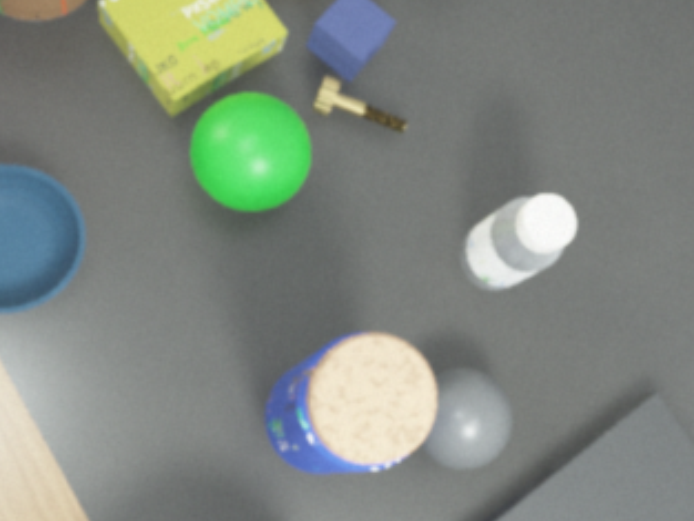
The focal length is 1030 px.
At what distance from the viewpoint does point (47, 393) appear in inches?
22.80

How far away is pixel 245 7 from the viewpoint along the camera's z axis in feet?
2.019

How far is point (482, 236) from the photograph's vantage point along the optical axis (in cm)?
60.1

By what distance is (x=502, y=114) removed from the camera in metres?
0.668

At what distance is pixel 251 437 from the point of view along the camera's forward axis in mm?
595

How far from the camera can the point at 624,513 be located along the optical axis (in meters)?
0.606

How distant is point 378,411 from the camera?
466 millimetres

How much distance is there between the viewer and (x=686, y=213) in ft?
2.233
